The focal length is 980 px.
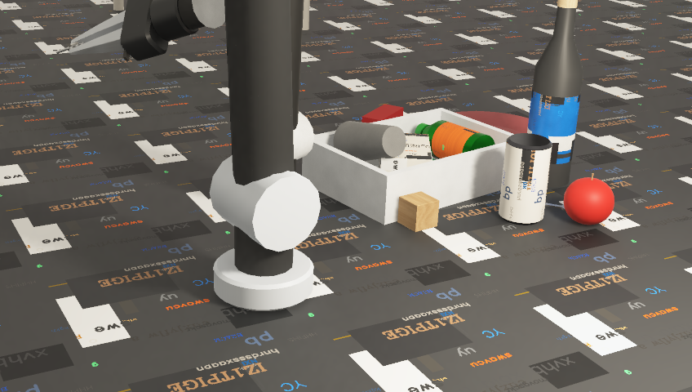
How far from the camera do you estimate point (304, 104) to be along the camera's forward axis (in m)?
1.942

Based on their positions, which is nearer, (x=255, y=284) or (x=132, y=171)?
(x=255, y=284)

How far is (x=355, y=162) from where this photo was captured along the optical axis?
1.434 m

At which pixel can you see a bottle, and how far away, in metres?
(453,138), 1.556 metres

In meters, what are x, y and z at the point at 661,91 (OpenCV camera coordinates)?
(0.689, -0.227, 2.141)

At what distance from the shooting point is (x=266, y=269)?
1.166 metres

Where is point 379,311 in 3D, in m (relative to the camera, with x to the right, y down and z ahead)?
(0.040, 0.138, 1.172)

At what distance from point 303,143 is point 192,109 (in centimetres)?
56.0

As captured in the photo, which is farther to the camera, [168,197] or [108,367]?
[168,197]

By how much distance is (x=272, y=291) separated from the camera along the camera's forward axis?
3.769 ft

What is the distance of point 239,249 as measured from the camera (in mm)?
1169

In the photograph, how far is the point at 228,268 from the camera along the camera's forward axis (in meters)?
1.185

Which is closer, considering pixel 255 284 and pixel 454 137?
pixel 255 284

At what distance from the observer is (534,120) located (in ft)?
5.100

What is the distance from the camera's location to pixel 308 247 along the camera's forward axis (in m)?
1.329

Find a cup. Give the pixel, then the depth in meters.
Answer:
(370, 140), 1.464 meters

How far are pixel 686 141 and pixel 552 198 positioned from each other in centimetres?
44.0

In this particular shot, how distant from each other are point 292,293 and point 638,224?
1.894 ft

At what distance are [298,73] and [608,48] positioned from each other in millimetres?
1391
